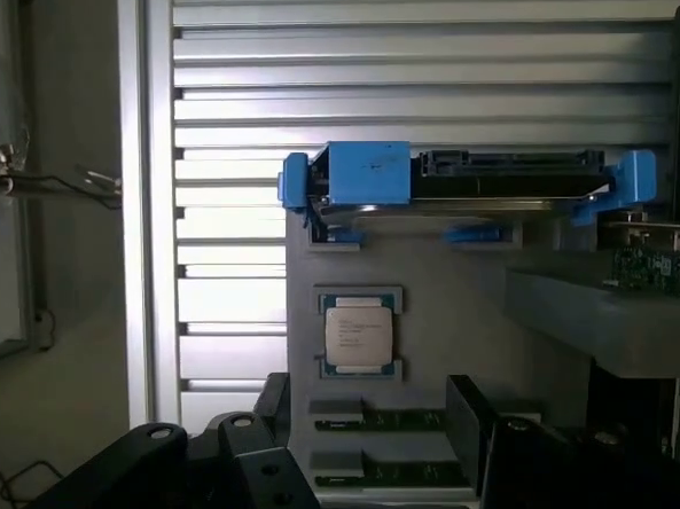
Taking the blue-framed hard drive seen at (470, 180) as the reference, the green card seen at (654, 265) is farther away by 3.7 in.
Taking pixel (149, 52) as the reference, pixel (39, 328) is farther away by 31.6 in.
Taking pixel (350, 156) as the reference, the cpu seen at (359, 334) is farther away by 5.5 in.
Taking pixel (520, 174) as the reference, pixel (679, 440) is farther away by 3.0 in.
The range from the camera to pixel (286, 230) is 11.7 in.
From the lens, pixel (149, 417) is about 12.1 in away.
The actual distance between the blue-framed hard drive seen at (470, 180) and the green card seen at (654, 265) is close to 6.2 in.
Going straight from the cpu seen at (359, 334) to pixel (350, 156) covers 6.4 in.
